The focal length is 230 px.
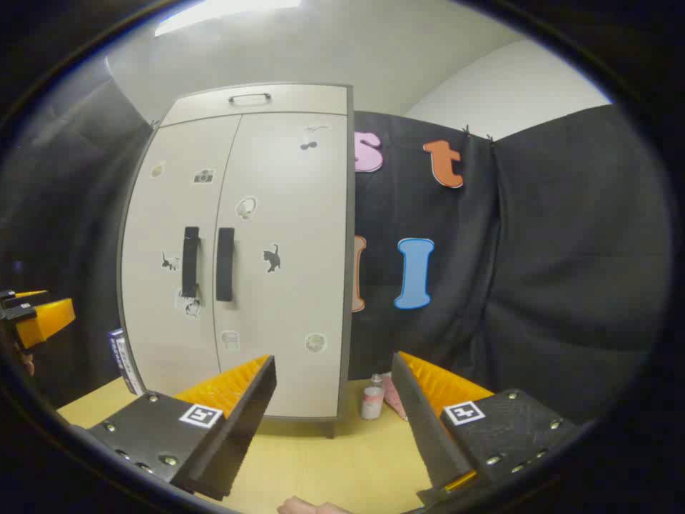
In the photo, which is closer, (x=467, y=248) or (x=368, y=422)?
(x=368, y=422)

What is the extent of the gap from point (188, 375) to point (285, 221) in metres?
0.461

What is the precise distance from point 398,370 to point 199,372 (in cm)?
48.5

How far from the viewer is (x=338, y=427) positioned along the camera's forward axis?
52.5 cm

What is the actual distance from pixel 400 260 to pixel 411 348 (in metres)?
0.387

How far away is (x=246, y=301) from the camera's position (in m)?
0.391

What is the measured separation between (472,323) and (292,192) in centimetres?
83.3

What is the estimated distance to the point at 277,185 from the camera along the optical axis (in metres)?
0.401

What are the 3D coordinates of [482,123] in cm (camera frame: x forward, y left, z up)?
(84.6, -75.8, 81.6)

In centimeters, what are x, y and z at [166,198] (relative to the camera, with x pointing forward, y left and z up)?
(36.9, 37.7, 14.8)

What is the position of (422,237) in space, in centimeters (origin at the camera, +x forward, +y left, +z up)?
(76.8, -28.1, 7.9)

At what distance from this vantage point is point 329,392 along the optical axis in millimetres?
408

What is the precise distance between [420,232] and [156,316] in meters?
0.828

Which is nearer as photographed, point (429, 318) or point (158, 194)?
point (158, 194)

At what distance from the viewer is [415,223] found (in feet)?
2.511

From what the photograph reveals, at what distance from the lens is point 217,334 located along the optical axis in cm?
38.2

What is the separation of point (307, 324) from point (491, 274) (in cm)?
72.1

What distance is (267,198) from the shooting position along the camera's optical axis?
39.8 centimetres

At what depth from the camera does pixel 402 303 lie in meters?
0.766

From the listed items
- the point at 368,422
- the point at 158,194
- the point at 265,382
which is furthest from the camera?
the point at 368,422

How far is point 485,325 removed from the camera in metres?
0.726

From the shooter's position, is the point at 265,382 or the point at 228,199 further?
the point at 228,199

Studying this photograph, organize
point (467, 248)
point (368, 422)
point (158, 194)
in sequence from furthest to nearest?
point (467, 248) → point (368, 422) → point (158, 194)
